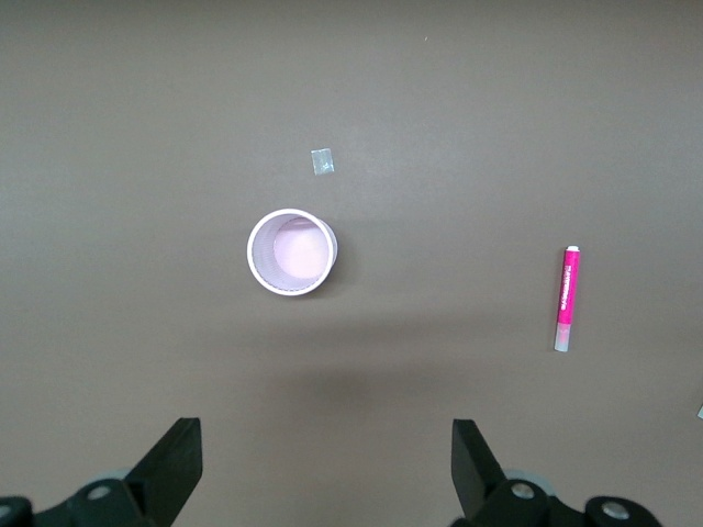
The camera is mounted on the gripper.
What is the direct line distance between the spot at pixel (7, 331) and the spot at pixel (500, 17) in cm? approx. 74.3 centimeters
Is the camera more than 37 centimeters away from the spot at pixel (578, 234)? yep
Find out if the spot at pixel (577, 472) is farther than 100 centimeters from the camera nope
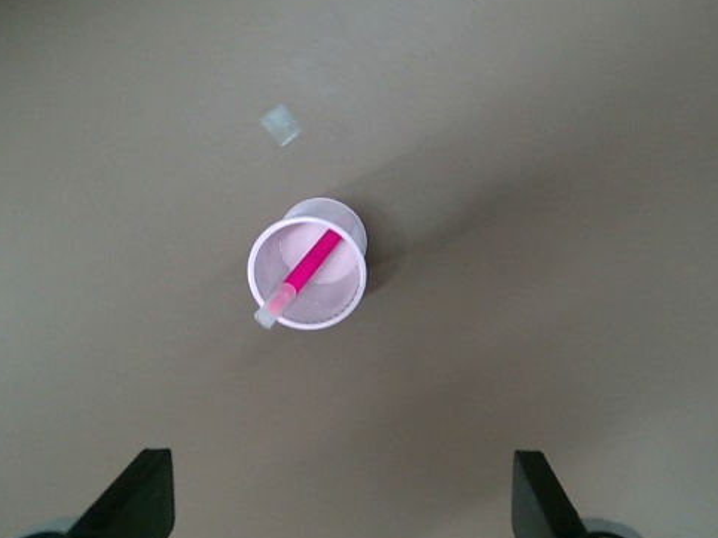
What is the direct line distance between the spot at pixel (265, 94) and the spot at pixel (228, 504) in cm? approx. 42.8 centimeters
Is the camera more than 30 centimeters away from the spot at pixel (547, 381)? yep
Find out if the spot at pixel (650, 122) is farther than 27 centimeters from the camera yep
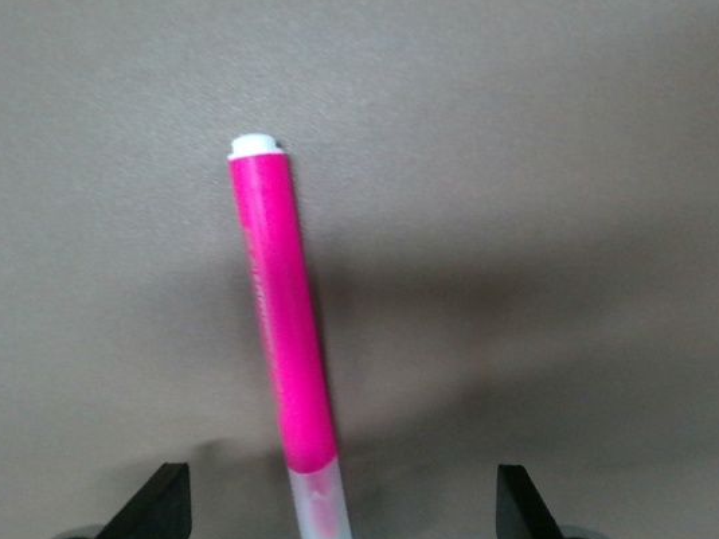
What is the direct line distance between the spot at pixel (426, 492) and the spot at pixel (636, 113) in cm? approx. 12.7 centimeters
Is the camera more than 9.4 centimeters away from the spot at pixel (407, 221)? yep
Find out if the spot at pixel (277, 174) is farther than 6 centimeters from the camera yep
